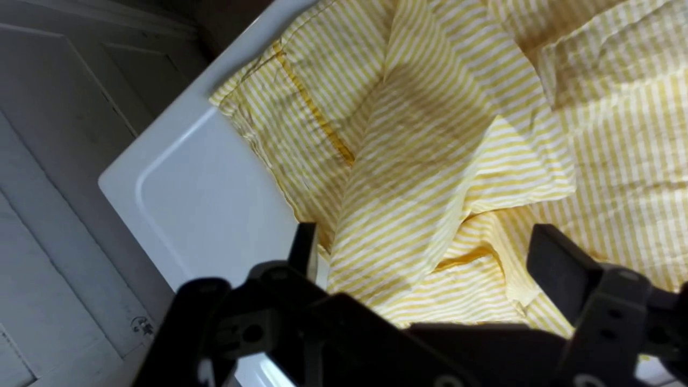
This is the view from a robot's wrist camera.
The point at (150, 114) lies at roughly 101.3 cm from the camera.
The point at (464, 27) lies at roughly 28.6 cm from the camera.
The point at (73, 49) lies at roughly 91.1 cm from the camera.
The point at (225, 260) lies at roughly 46.6 cm from the camera.
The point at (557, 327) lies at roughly 37.7 cm from the camera.
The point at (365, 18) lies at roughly 35.9 cm from the camera.
